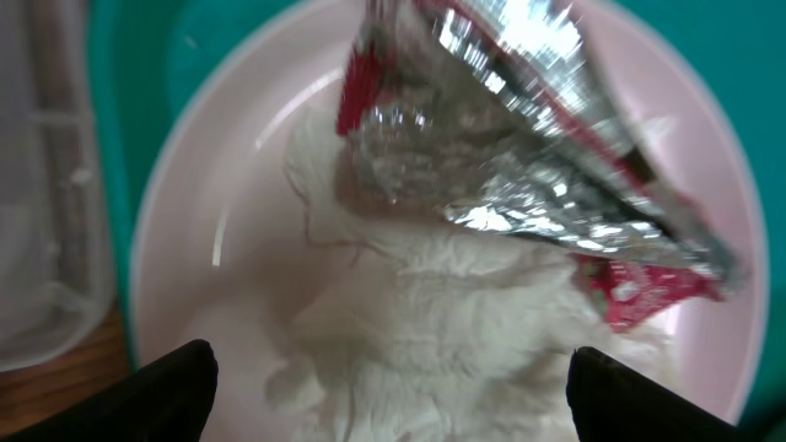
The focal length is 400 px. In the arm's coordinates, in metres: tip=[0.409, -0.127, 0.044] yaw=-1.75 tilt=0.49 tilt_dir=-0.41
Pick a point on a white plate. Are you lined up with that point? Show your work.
White plate: pixel (230, 271)
Where the gripper would land: (378, 326)
Gap right in the picture ≈ -0.046 m
Gap up in the picture ≈ 0.019 m
Picture right, in the arm's axes = (cos(yaw), sin(yaw)) = (cos(-1.75), sin(-1.75)) = (-0.178, -0.984)
Picture up, in the arm's axes = (-sin(yaw), cos(yaw)) = (0.984, -0.178)
Move = gap right · picture right + gap up · picture up = -0.046 · (-0.178, -0.984) + 0.019 · (0.984, -0.178) = (0.027, 0.042) m
Goal = tip + move = (0.409, -0.127) + (0.027, 0.042) = (0.436, -0.085) m
Length of the move = √(0.027² + 0.042²) = 0.050 m
Lined up (within 0.02 m)? 0.050 ≥ 0.02, so no
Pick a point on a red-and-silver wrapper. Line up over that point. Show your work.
Red-and-silver wrapper: pixel (520, 172)
Where the gripper would land: (378, 326)
Gap right in the picture ≈ 0.030 m
Gap up in the picture ≈ 0.046 m
Picture right, in the arm's axes = (cos(yaw), sin(yaw)) = (cos(-1.75), sin(-1.75)) = (-0.178, -0.984)
Picture up, in the arm's axes = (-sin(yaw), cos(yaw)) = (0.984, -0.178)
Move = gap right · picture right + gap up · picture up = 0.030 · (-0.178, -0.984) + 0.046 · (0.984, -0.178) = (0.040, -0.038) m
Goal = tip + move = (0.409, -0.127) + (0.040, -0.038) = (0.449, -0.165) m
Length of the move = √(0.040² + (-0.038)²) = 0.055 m
Already lined up (within 0.02 m)? 0.055 ≥ 0.02, so no
